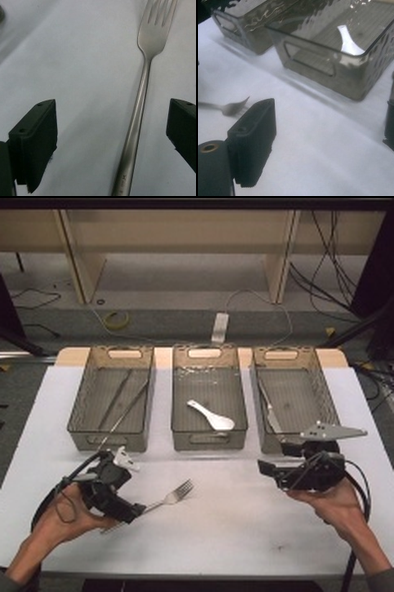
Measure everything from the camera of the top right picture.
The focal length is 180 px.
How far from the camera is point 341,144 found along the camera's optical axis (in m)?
0.20

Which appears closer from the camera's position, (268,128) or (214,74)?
(268,128)

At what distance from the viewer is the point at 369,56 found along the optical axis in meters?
0.18

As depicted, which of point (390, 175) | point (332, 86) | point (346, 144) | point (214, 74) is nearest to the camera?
point (390, 175)

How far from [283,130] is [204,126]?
0.394 feet

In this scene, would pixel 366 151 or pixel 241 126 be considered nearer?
pixel 241 126

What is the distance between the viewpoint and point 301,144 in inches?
8.26

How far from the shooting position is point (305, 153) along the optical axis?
20.2 cm

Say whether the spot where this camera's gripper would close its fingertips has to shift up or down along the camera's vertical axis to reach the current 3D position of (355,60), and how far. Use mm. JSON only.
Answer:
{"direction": "up", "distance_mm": 43}

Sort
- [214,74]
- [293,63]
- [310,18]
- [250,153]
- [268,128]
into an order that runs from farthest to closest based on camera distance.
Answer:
[214,74] → [310,18] → [293,63] → [268,128] → [250,153]

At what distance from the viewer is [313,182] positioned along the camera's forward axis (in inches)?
7.09

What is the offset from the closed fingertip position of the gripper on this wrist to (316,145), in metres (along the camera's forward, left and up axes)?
(0.093, -0.004, -0.049)

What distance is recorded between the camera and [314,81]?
264mm

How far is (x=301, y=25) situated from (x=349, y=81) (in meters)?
0.15

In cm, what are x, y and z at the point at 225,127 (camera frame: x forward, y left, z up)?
(25.6, 9.7, -4.1)

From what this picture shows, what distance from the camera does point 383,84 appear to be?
0.752 feet

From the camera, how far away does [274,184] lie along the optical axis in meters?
0.19

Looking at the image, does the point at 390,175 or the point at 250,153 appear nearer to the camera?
the point at 250,153

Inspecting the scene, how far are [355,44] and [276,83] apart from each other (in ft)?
0.46

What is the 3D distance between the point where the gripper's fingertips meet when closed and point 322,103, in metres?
0.13

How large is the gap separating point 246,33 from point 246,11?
0.17 meters

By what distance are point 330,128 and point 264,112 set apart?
14.2 centimetres

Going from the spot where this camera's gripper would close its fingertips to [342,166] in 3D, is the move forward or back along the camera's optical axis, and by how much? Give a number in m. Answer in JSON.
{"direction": "forward", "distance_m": 0.071}

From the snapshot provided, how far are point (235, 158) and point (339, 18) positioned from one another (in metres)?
0.35

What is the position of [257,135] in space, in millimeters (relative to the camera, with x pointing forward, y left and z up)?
(75, 16, -15)

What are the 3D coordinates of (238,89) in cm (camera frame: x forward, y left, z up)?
(29.9, 9.2, 1.4)

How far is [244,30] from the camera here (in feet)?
1.00
